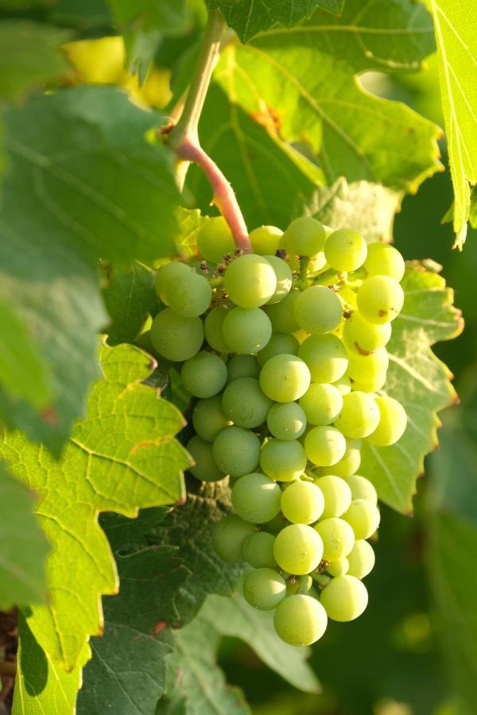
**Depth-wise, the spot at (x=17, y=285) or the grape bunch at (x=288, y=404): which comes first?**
The spot at (x=17, y=285).

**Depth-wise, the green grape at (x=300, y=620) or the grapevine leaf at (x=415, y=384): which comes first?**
The green grape.

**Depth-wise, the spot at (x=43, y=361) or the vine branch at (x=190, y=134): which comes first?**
The spot at (x=43, y=361).

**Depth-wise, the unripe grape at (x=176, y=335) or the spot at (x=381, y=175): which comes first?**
The unripe grape at (x=176, y=335).

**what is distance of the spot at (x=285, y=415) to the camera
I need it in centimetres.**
Approx. 43.1 cm.

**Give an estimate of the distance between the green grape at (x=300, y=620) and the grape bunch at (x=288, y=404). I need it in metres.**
Approx. 0.065 m.

